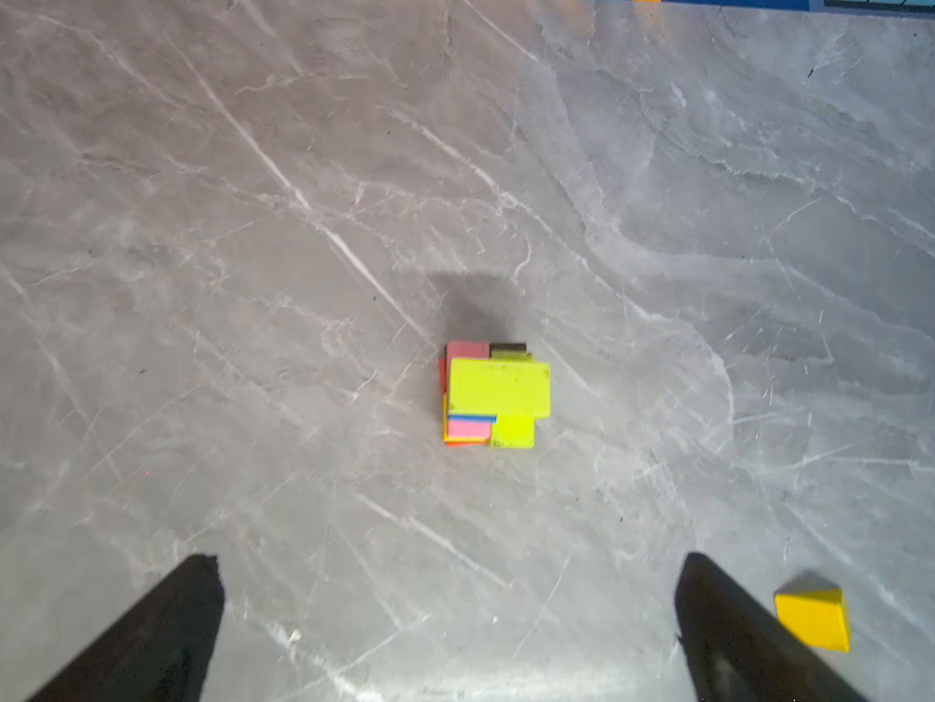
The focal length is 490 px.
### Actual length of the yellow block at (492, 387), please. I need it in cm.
6.0cm

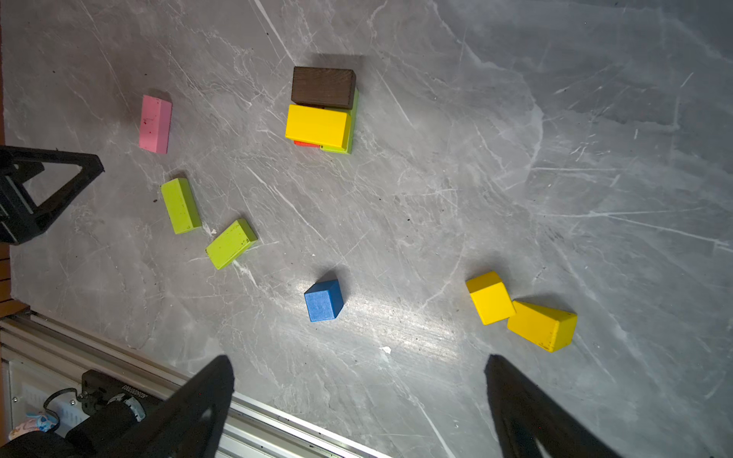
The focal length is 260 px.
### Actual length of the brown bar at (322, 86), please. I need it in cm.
6.2cm

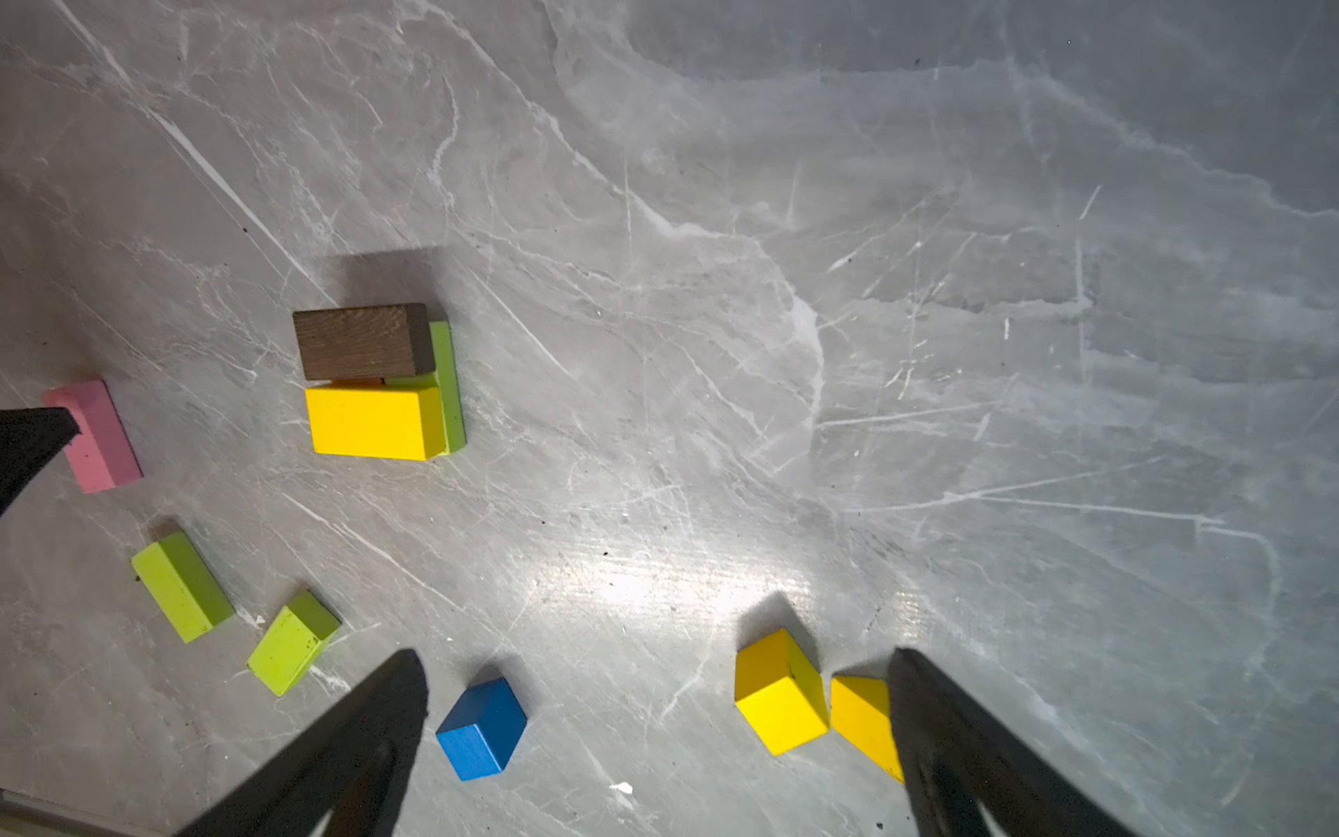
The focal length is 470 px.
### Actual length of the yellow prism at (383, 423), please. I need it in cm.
6.4cm

